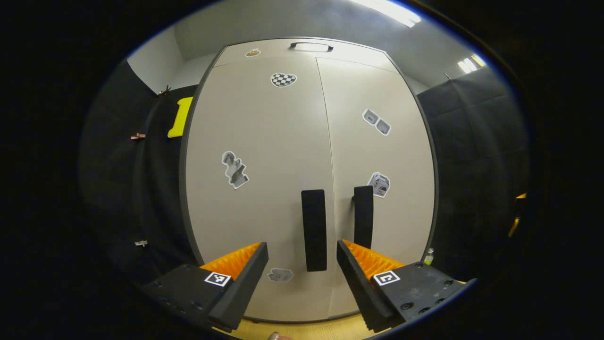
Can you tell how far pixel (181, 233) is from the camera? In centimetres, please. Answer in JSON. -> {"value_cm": 58.5}
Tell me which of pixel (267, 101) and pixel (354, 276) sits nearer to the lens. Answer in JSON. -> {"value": "pixel (354, 276)"}
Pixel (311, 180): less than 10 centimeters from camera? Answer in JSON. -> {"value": false}
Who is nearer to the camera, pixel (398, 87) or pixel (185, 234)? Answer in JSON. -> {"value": "pixel (398, 87)"}
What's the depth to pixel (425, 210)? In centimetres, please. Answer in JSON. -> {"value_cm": 24.4}
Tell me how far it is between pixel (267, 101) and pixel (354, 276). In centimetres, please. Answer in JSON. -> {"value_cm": 31.7}
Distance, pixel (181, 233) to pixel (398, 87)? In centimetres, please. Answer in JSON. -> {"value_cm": 118.3}
